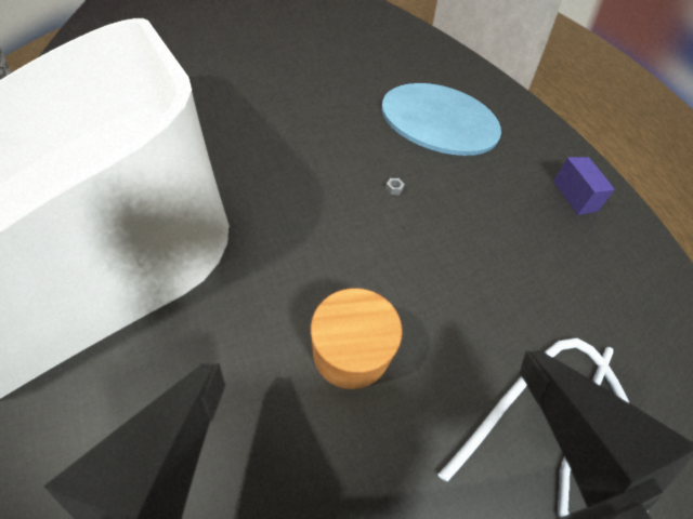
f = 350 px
**How far does the camera sit from the bin seen at (x=106, y=212)? Roughly is fine. Tell me briefly.**
Estimated at 105 mm.

**Report the depth value at the nut seen at (x=396, y=184). Roughly is fine. Answer in a sentence.**
The nut seen at (x=396, y=184) sits about 214 mm away.

**does the coaster seen at (x=441, y=119) exceed 110 mm in distance from the camera**
yes

